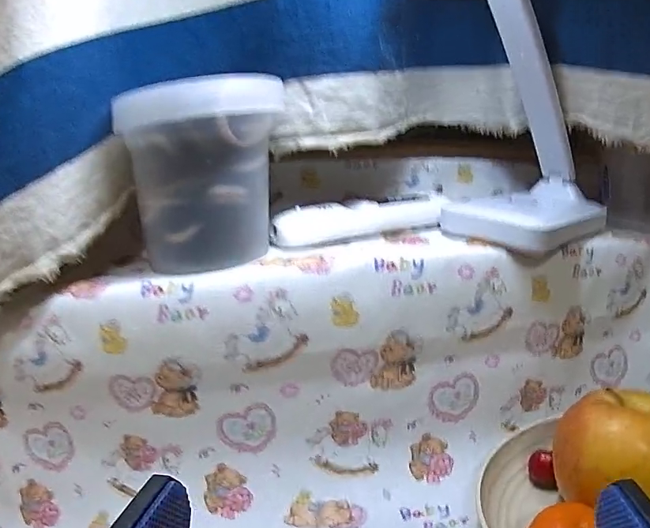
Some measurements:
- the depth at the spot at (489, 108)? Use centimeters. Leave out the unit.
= 36.3
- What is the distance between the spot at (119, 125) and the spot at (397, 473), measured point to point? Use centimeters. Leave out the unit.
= 27.3
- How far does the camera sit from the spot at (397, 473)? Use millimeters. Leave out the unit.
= 287
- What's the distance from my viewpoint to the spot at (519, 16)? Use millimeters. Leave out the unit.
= 271
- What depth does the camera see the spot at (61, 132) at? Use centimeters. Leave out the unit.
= 23.0
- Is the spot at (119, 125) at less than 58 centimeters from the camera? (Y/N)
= Y
